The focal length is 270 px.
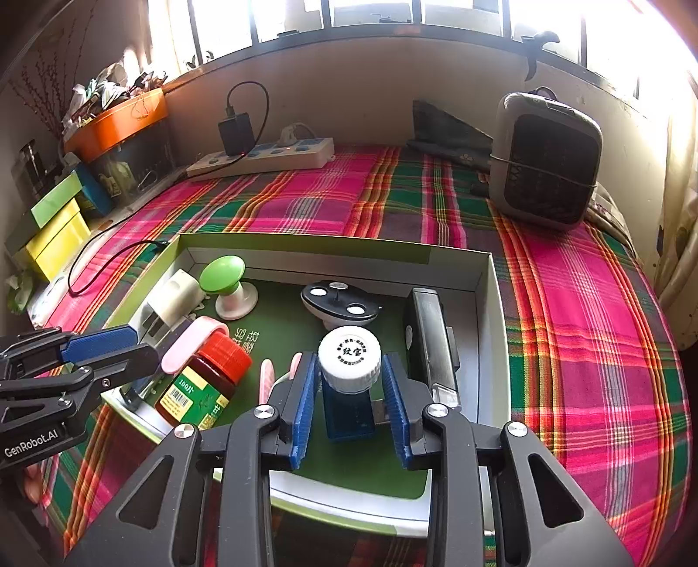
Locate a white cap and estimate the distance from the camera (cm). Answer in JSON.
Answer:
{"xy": [349, 362], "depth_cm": 10.9}

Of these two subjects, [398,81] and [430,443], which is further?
[398,81]

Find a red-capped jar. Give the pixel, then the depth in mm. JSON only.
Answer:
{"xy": [201, 384], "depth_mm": 111}

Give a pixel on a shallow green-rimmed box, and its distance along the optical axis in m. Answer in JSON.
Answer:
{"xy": [306, 244], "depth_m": 0.175}

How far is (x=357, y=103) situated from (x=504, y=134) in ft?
0.870

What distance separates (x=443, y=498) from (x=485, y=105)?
0.452 meters

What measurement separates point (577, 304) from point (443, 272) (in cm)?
12.7

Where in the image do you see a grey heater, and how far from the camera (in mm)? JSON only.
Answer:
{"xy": [545, 162], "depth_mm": 174}

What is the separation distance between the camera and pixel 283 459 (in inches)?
2.56

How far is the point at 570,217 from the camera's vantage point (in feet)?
0.637

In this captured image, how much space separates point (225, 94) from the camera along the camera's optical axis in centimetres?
37.1

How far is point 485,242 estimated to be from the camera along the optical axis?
0.211 metres

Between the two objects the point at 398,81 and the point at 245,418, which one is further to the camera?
the point at 398,81

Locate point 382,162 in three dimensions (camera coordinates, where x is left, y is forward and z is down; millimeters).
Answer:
(-50, 343, -182)

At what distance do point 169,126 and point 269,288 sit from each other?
56.6cm

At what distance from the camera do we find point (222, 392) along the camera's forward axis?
119 mm

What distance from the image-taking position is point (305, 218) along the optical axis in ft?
0.823

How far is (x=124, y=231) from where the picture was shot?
310 mm

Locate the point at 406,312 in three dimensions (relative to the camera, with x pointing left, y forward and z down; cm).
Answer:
(-3.3, 14.5, 1.1)

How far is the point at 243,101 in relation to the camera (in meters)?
0.379
